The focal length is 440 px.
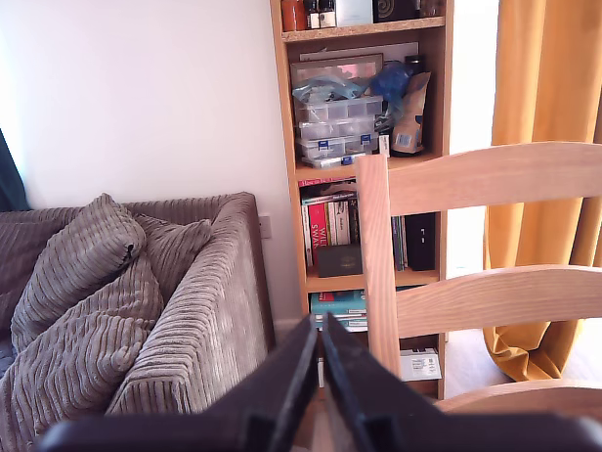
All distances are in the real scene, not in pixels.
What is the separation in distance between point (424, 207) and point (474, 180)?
0.049 meters

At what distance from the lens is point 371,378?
0.091m

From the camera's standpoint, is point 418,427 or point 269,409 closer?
point 418,427

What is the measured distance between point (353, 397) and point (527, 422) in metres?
0.034

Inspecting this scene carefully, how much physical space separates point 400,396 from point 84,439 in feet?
0.176

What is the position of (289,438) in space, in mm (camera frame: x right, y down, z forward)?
(-2, 42, 87)

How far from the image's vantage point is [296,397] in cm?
9.3

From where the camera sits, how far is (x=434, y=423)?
5.6cm

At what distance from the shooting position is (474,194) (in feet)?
1.295

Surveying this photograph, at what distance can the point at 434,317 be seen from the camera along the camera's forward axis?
1.393ft

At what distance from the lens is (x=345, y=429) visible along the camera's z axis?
0.293 ft

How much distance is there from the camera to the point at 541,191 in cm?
39.3

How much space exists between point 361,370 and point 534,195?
36.2 centimetres

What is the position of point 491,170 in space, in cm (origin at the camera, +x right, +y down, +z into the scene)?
(16.6, -4.8, 38.9)

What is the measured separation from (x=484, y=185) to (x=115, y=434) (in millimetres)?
389

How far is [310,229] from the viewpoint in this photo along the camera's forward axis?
121.1 centimetres

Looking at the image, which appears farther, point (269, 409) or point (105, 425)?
point (269, 409)

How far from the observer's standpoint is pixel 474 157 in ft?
1.263

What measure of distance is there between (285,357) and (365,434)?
0.034 metres

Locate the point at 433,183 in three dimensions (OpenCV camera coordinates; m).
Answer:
(0.117, -0.038, 0.392)

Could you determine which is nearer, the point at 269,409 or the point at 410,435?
the point at 410,435
